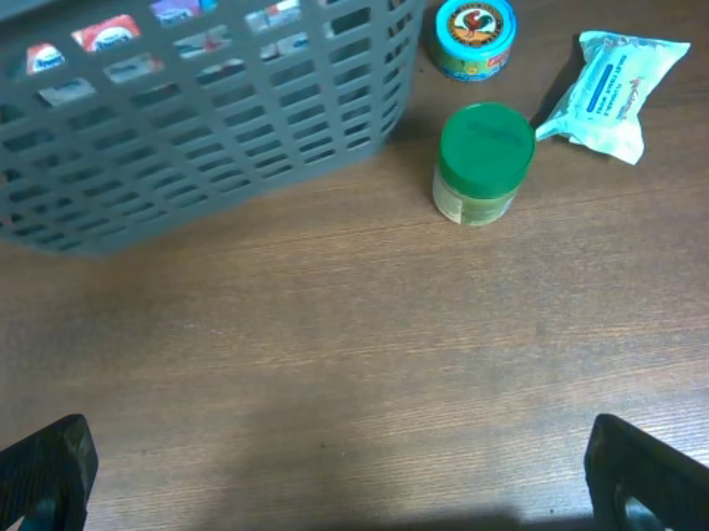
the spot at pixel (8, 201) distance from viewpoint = 29.1 centimetres.
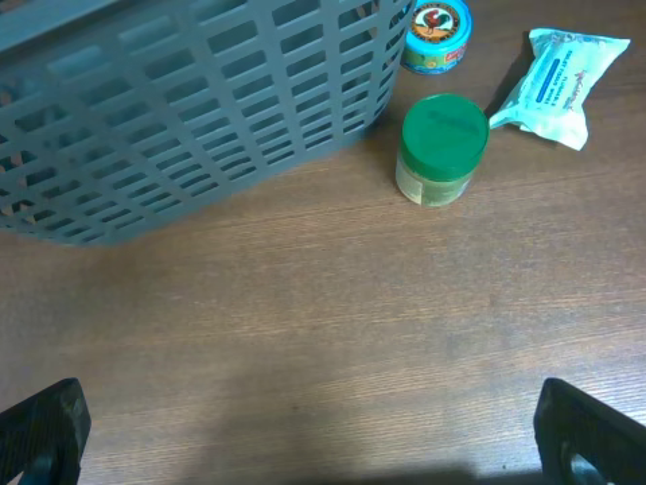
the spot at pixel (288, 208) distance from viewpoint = 42.4 centimetres.
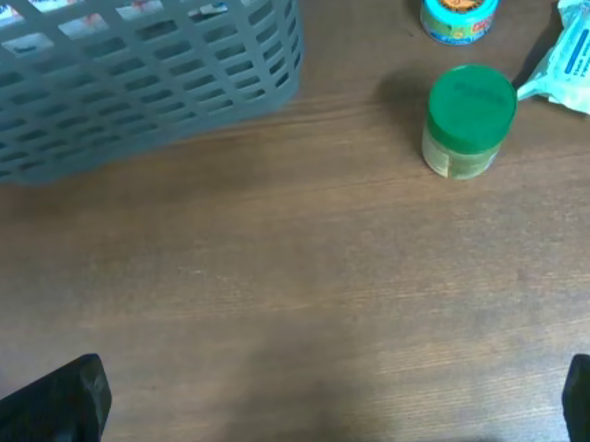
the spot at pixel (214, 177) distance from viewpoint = 44.7 centimetres.
